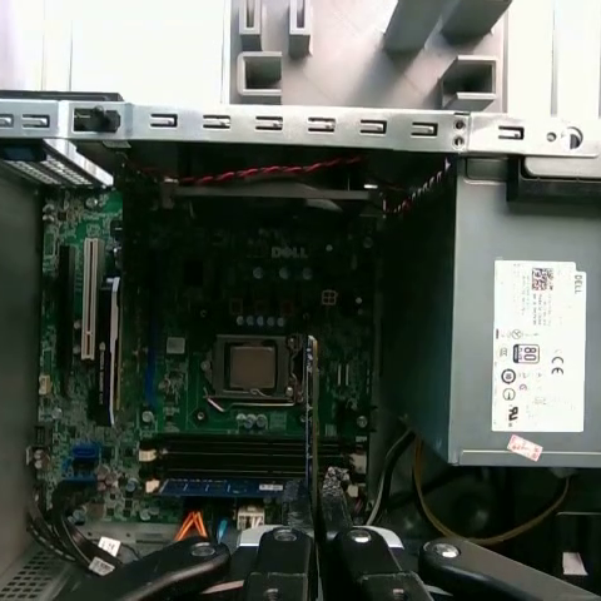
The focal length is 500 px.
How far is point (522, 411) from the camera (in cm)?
22.4
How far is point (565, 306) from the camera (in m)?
0.224
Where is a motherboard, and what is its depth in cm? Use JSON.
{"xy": [180, 312], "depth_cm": 36.3}
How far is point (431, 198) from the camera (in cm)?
26.0
